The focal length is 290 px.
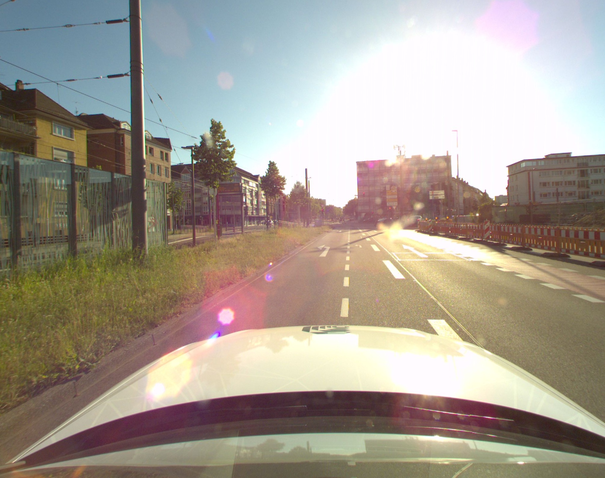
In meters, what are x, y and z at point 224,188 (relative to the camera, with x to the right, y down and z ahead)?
(-4.98, -3.28, 19.06)

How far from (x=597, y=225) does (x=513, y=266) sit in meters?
16.6

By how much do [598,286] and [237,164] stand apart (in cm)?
1180

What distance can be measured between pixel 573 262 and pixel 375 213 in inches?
2634

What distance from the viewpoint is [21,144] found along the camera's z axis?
3477 cm

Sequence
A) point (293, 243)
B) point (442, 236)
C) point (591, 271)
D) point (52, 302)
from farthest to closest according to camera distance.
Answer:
1. point (442, 236)
2. point (293, 243)
3. point (591, 271)
4. point (52, 302)

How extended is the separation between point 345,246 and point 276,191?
8502 millimetres

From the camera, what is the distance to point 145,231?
855 centimetres

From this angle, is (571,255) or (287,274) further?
(571,255)

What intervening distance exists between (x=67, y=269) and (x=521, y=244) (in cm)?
1644

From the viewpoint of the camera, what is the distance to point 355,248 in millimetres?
14378

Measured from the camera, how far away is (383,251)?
12.9 metres

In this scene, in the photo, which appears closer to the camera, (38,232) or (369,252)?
(38,232)

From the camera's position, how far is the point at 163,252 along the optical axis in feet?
30.2

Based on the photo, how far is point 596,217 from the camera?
1897 centimetres

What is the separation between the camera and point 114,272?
704cm

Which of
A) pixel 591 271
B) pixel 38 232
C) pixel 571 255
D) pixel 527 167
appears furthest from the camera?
pixel 527 167

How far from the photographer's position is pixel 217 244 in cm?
1236

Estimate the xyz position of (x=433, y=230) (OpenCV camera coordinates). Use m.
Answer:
(12.33, -0.83, 26.31)

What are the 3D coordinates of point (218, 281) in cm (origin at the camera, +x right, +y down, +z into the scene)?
(-180, 90, 653)

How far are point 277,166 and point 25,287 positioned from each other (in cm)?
1773

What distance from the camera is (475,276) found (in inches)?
283

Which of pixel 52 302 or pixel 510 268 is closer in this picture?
pixel 52 302
